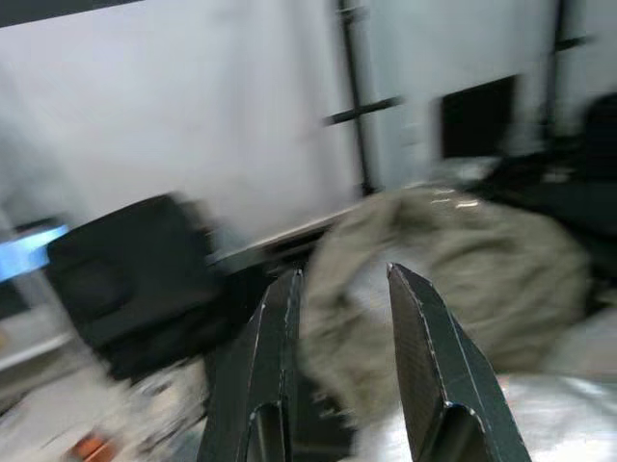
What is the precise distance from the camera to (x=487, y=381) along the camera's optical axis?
70 mm

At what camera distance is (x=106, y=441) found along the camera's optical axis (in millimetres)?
1024

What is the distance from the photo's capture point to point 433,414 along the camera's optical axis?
0.070 metres

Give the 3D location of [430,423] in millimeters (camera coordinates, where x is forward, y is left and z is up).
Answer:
(71, -21, -35)

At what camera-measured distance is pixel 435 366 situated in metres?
0.072

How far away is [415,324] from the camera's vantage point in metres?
0.086

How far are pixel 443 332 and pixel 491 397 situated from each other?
1.5cm

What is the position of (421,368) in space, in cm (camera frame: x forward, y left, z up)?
(7.8, -2.2, -2.8)

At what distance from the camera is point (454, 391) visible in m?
0.068

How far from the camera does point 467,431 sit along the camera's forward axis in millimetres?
66

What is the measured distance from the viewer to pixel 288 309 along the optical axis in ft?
0.291

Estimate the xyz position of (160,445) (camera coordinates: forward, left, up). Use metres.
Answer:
(0.985, 0.387, -0.546)

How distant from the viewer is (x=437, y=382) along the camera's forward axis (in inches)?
2.75
